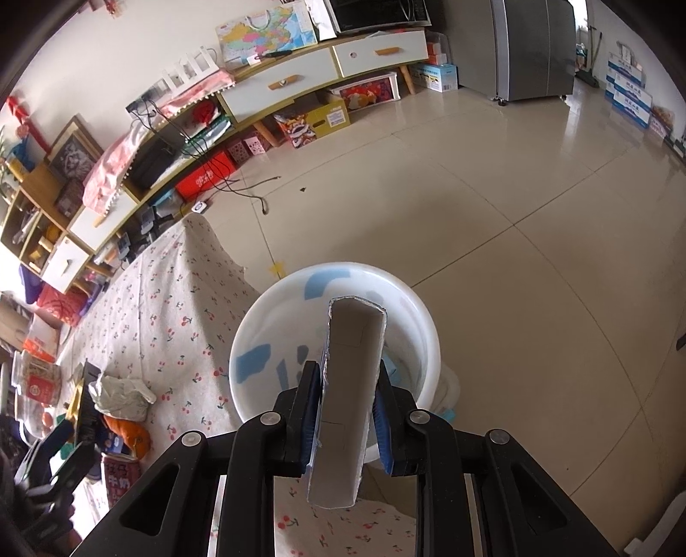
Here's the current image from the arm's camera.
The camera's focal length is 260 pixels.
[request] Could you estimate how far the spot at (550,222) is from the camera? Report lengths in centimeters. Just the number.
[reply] 53.7
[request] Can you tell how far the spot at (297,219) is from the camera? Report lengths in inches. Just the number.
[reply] 29.7
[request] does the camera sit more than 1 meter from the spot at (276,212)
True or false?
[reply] false
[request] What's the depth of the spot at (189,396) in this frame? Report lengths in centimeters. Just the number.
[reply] 22.2
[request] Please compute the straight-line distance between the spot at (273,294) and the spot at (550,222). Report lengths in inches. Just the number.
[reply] 28.5
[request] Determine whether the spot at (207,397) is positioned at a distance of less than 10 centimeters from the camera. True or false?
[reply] false
